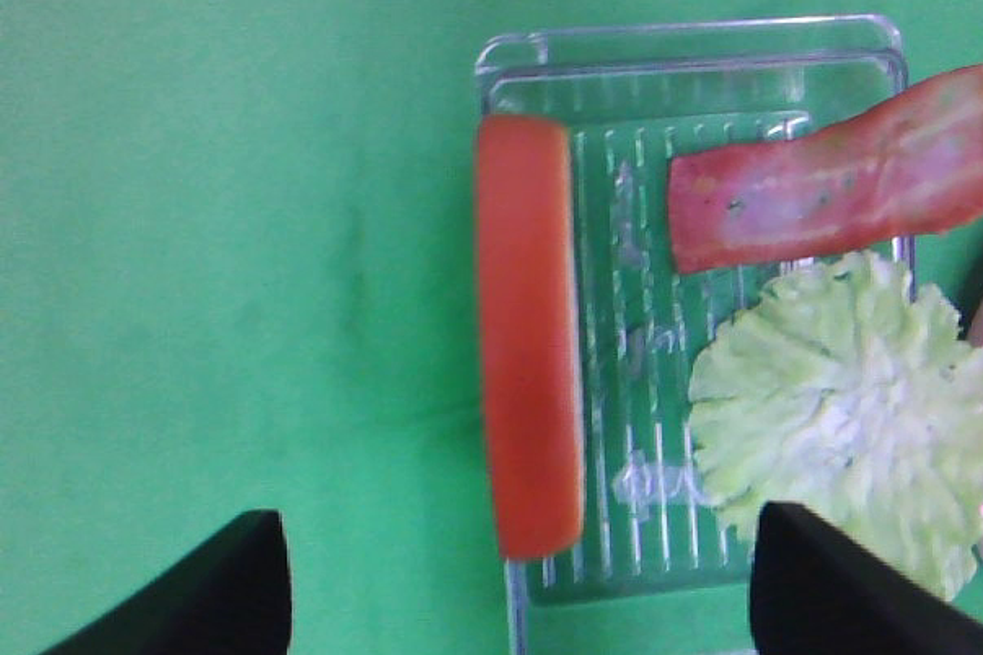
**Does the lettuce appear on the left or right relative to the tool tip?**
right

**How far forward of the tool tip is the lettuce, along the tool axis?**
154 mm

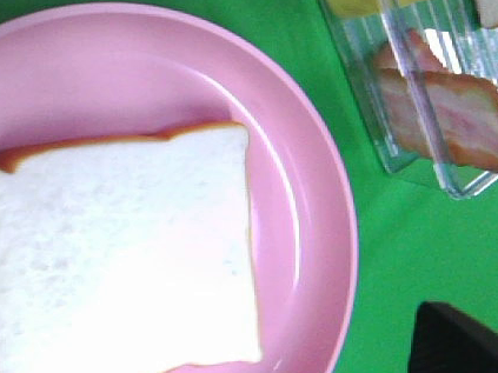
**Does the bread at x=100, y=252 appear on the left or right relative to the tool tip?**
left

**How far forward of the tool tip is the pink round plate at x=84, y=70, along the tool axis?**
127 mm

